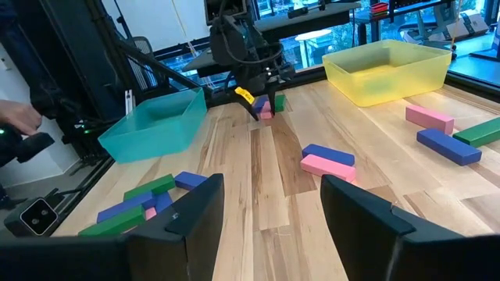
Q1. lateral delta fingertips to the purple-blue block @ x=144, y=199
I need it in cm. Use signs: + is right.
A1. -16.6

Q2. How far in front of the end effector tip, along its axis, is the blue block @ x=464, y=154? I need it in cm.
A2. 18.0

Q3. Do we move right or left to line up with the pink block @ x=430, y=119?
A3. right

Q4. Robot self-check: advance 40 centimeters in gripper direction; still short of the pink block @ x=430, y=119? (Y/N)
A4. N

Q5. Along the approach vector, what's the offset from the TCP to the purple-blue block @ x=144, y=199? I need it in cm.
A5. 20.5

Q6. The gripper must shift which way to line up with the blue block @ x=464, y=154, left or right?
A6. right

